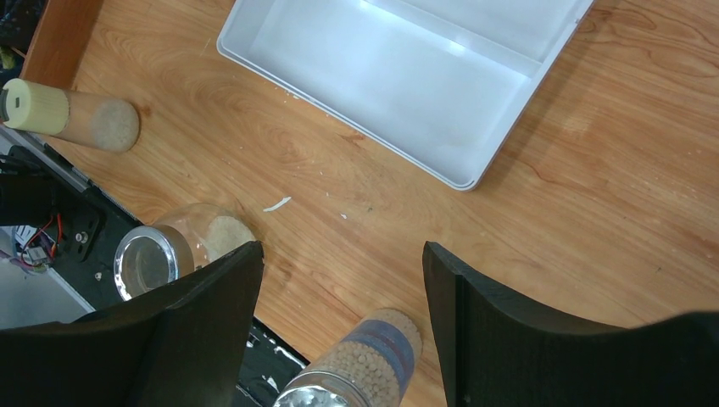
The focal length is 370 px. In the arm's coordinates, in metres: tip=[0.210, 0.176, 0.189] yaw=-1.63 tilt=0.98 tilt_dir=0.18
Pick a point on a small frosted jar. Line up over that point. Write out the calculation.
Small frosted jar: at (88, 119)
Going straight down, the gripper lands at: (416, 237)
Error right in the picture ≈ -0.331 m
Error up in the picture ≈ 0.122 m
Picture right, in the arm's axes = (cos(yaw), sin(yaw)) = (cos(-1.63), sin(-1.63)) = (-0.059, -0.998)
Picture up, in the arm's axes = (-sin(yaw), cos(yaw)) = (0.998, -0.059)
Move = error right × picture right + error up × picture up = -0.331 × (-0.059, -0.998) + 0.122 × (0.998, -0.059) = (0.141, 0.323) m
Target = tip + move = (0.210, 0.176) + (0.141, 0.323) = (0.351, 0.499) m
Length of the move = √(0.141² + 0.323²) = 0.352 m
Lined up before the move (within 0.02 m)? 0.352 ≥ 0.02, so no
